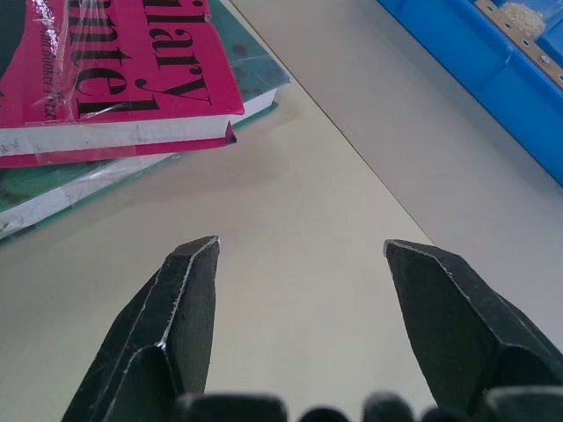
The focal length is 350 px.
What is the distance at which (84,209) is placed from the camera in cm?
19.2

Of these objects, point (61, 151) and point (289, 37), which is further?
point (289, 37)

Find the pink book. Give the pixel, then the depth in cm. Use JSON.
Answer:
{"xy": [123, 78], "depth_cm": 17.7}

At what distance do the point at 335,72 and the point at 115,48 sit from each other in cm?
18.5

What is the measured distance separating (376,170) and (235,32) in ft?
0.485

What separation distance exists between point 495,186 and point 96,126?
318 millimetres

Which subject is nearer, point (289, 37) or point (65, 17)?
point (65, 17)

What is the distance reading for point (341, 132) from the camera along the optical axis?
277mm

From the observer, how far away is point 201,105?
185 mm

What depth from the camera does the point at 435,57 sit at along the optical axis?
0.364 meters

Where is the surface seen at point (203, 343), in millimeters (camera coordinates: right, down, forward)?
(-17, 30, 79)

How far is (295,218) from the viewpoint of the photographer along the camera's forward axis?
22.9 cm

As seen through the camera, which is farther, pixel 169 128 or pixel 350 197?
pixel 350 197

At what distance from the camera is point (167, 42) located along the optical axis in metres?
0.200

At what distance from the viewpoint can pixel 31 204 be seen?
16.6cm

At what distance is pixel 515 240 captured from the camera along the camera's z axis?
288 millimetres

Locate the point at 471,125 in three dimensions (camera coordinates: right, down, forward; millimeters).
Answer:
(191, -84, 336)

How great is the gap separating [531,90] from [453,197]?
134mm
